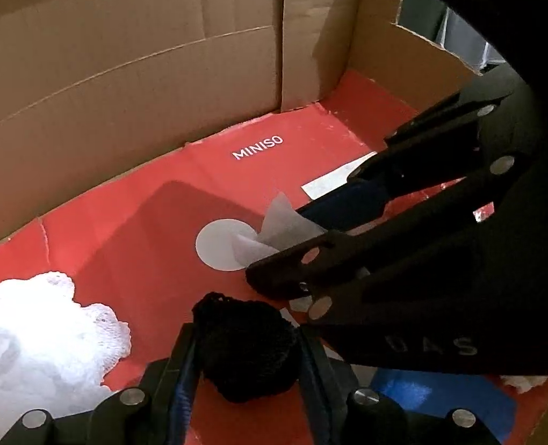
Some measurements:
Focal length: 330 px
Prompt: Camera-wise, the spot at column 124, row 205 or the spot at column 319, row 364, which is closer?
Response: The spot at column 319, row 364.

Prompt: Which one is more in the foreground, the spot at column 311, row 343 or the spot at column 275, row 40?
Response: The spot at column 311, row 343.

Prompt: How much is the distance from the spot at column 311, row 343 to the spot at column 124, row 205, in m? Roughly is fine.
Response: 0.13 metres.

